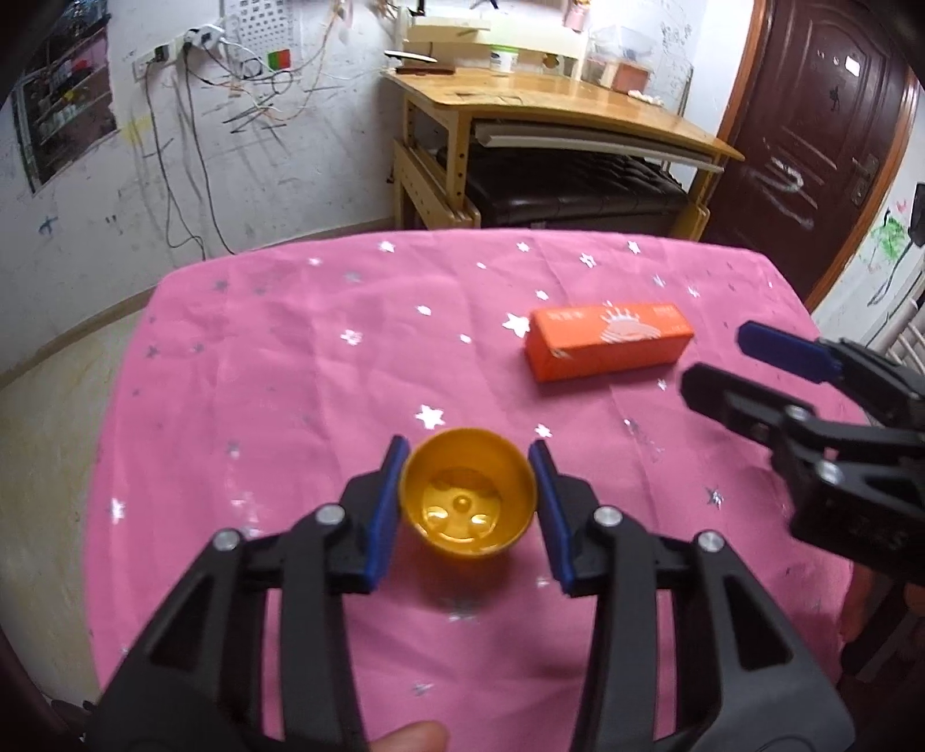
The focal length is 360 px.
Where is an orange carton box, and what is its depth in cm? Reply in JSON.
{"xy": [583, 341], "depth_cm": 15.0}
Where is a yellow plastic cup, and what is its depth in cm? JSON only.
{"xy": [467, 489], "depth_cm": 11.3}
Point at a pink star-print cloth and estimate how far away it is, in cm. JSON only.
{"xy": [271, 374], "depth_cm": 15.3}
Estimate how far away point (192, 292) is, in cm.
18.1
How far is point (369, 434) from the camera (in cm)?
14.2
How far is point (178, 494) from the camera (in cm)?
11.1
